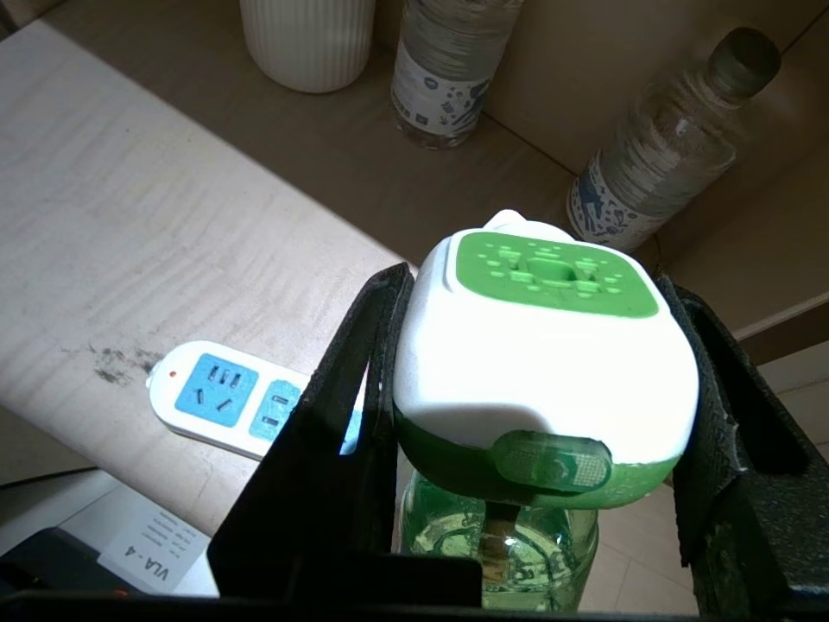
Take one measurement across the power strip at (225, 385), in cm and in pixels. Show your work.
Actual size: about 5.2 cm
Endpoints: (206, 441), (237, 351)
Size in pixels = sqrt((237 - 206)^2 + (441 - 351)^2) = 95 px
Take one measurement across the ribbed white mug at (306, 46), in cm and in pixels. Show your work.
Actual size: about 9.0 cm
Endpoints: (248, 46), (370, 46)
Size in pixels = 370 - 248 = 122 px
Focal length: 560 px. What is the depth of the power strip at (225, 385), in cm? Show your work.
Distance = focal length * actual size / size in pixels = 560 * 5.2 / 95 = 30.7 cm
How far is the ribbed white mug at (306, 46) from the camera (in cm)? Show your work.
Distance = focal length * actual size / size in pixels = 560 * 9.0 / 122 = 41.3 cm
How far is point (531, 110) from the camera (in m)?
0.45
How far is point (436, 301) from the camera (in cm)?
8.6
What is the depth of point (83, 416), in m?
0.32
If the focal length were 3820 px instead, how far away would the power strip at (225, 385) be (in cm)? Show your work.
Distance = focal length * actual size / size in pixels = 3820 * 5.2 / 95 = 209.1 cm
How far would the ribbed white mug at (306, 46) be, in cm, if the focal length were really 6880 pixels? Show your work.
Distance = focal length * actual size / size in pixels = 6880 * 9.0 / 122 = 507.5 cm
